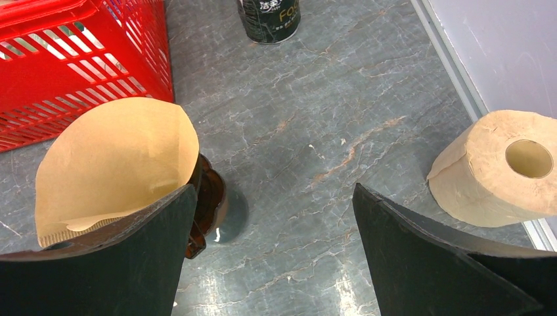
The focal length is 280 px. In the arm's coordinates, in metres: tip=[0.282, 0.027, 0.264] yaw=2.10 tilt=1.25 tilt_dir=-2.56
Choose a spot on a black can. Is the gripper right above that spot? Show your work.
Black can: pixel (269, 16)
Spot straight below the gripper: (302, 236)
Error right in the image ≈ -0.033 m
Error up in the image ≈ 0.319 m
Image right, in the arm's axes = (cos(yaw), sin(yaw)) = (cos(2.10), sin(2.10)) = (-0.505, 0.863)
Image up, in the arm's axes = (-sin(yaw), cos(yaw)) = (-0.863, -0.505)
Move = error right · image right + error up · image up = -0.033 · (-0.505, 0.863) + 0.319 · (-0.863, -0.505) = (-0.259, -0.190) m
Goal = tip + move = (0.282, 0.027) + (-0.259, -0.190) = (0.023, -0.163) m
Distance to move = √((-0.259)² + (-0.190)²) = 0.321 m
Lined up (within 0.02 m)? 0.321 ≥ 0.02, so no
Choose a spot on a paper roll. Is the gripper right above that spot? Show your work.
Paper roll: pixel (492, 178)
Spot straight below the gripper: (302, 236)
Error right in the image ≈ 0.195 m
Error up in the image ≈ 0.042 m
Image right, in the arm's axes = (cos(yaw), sin(yaw)) = (cos(2.10), sin(2.10)) = (-0.505, 0.863)
Image up, in the arm's axes = (-sin(yaw), cos(yaw)) = (-0.863, -0.505)
Move = error right · image right + error up · image up = 0.195 · (-0.505, 0.863) + 0.042 · (-0.863, -0.505) = (-0.135, 0.147) m
Goal = tip + move = (0.282, 0.027) + (-0.135, 0.147) = (0.147, 0.174) m
Distance to move = √((-0.135)² + 0.147²) = 0.200 m
Lined up (within 0.02 m)? 0.200 ≥ 0.02, so no
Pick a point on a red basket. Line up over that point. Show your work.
Red basket: pixel (86, 57)
Spot straight below the gripper: (302, 236)
Error right in the image ≈ -0.228 m
Error up in the image ≈ 0.185 m
Image right, in the arm's axes = (cos(yaw), sin(yaw)) = (cos(2.10), sin(2.10)) = (-0.505, 0.863)
Image up, in the arm's axes = (-sin(yaw), cos(yaw)) = (-0.863, -0.505)
Move = error right · image right + error up · image up = -0.228 · (-0.505, 0.863) + 0.185 · (-0.863, -0.505) = (-0.045, -0.290) m
Goal = tip + move = (0.282, 0.027) + (-0.045, -0.290) = (0.237, -0.263) m
Distance to move = √((-0.045)² + (-0.290)²) = 0.293 m
Lined up to begin with (within 0.02 m)? 0.293 ≥ 0.02, so no
